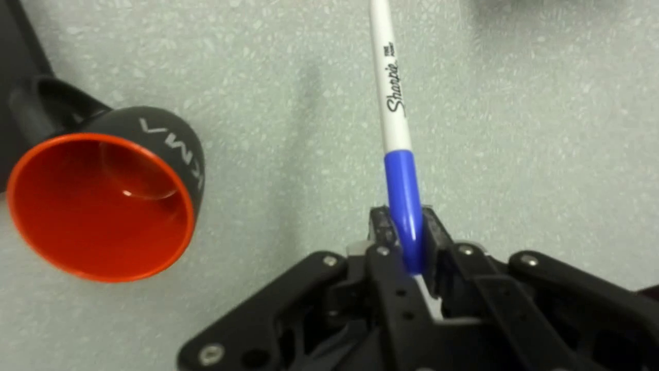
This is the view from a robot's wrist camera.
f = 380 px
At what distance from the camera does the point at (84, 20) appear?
~9.1 in
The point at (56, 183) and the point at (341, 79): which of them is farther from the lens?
the point at (341, 79)
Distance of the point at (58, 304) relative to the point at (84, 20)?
~9.2 in
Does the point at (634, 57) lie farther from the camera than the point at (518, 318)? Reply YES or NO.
YES
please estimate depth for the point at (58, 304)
~12.6 in
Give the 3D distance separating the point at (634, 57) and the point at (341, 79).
~8.8 in
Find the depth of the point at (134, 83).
~9.9 in
